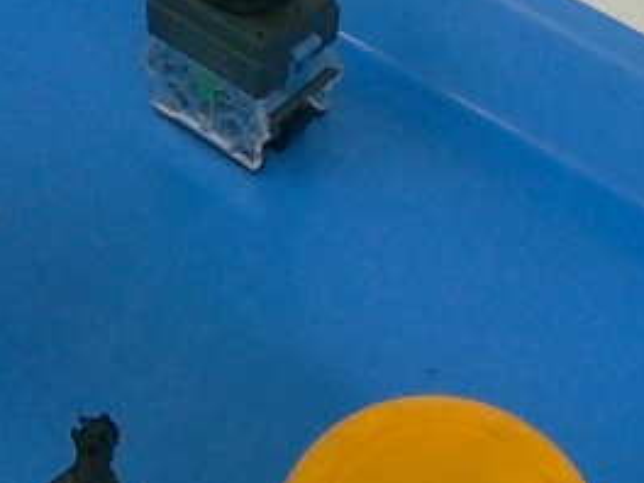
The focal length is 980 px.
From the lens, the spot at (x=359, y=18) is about 10.1 inches away.
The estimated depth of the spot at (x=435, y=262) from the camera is 8.7 inches.
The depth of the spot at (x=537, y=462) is 4.3 inches.
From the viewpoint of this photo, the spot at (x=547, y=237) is 9.0 inches away.
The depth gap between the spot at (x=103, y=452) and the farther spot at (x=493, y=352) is 4.4 inches.
